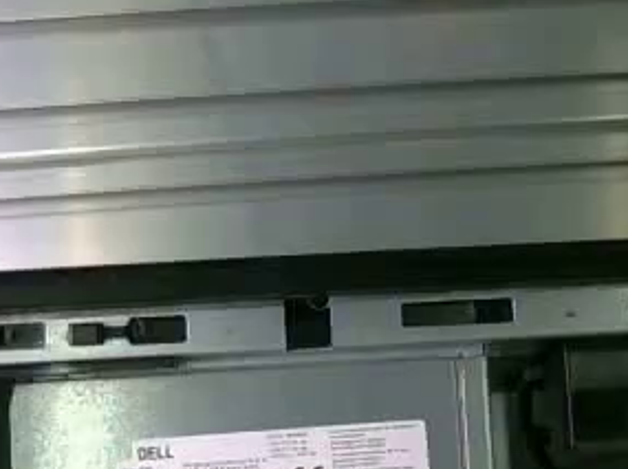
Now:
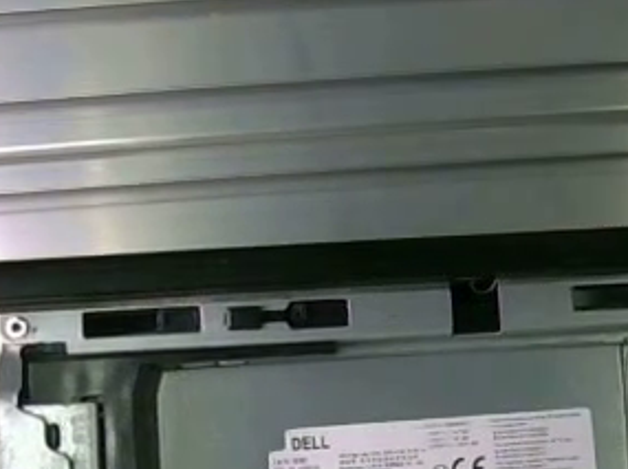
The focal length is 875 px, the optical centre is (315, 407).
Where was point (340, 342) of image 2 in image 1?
[178, 356]
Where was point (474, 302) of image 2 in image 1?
[311, 319]
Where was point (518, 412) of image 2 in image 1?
[356, 424]
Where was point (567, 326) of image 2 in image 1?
[397, 342]
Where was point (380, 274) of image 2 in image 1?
[217, 291]
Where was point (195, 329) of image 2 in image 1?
[40, 344]
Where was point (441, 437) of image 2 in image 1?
[282, 447]
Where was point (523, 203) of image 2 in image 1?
[424, 215]
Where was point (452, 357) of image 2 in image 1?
[295, 371]
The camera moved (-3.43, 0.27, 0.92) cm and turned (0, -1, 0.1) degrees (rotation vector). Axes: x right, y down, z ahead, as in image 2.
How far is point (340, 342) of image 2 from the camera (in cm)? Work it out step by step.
Match in image 1: (178, 356)
Lens distortion: small
Without the rotation = (178, 356) rotated by (0, 1, -0.1) degrees = (194, 356)
Parallax in x = 194 - 340 = -146 px
Pixels from centre = 194 - 315 = -121 px
Depth = (focal length × move right - pixels from centre × move ahead) / parallax = (875 × (-3.43) - (-121) × 0.92) / (-146) = (-3001.25 - (-111.32)) / (-146) = -2889.93 / (-146) = 19.8 cm
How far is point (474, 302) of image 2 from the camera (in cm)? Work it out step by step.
Match in image 1: (311, 319)
Lens distortion: small
Without the rotation = (311, 319) rotated by (0, 1, -0.1) degrees = (326, 319)
Parallax in x = 326 - 474 = -148 px
Pixels from centre = 326 - 315 = 11 px
Depth = (focal length × move right - pixels from centre × move ahead) / parallax = (875 × (-3.43) - 11 × 0.92) / (-148) = (-3001.25 - 10.12) / (-148) = -3011.37 / (-148) = 20.3 cm
